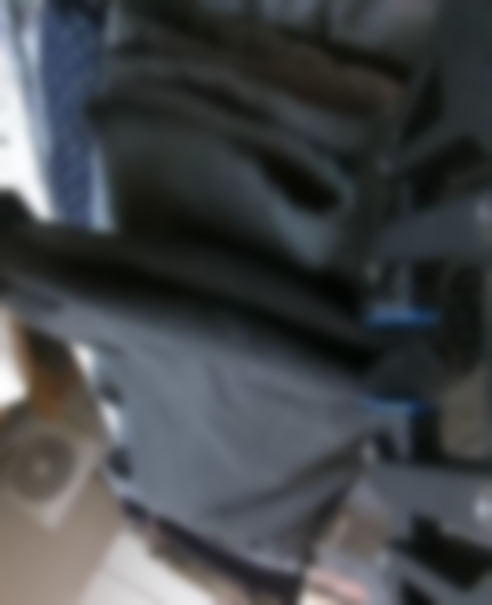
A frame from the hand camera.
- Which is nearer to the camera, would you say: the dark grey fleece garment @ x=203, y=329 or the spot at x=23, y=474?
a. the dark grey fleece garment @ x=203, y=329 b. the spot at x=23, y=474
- a
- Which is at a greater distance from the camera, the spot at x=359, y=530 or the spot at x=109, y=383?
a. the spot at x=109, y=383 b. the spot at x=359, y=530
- b
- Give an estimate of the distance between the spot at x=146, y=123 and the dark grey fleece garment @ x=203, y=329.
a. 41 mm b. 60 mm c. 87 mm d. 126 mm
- b
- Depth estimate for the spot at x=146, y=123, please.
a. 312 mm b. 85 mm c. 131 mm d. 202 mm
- c
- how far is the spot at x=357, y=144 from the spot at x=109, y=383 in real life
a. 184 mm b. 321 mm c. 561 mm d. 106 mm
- b
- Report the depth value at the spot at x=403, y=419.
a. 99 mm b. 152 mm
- a
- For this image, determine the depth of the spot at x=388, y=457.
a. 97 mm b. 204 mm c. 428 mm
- a
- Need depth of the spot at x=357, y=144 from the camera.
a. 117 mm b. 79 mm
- a
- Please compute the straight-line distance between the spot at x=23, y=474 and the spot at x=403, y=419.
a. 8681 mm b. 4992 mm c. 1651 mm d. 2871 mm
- c
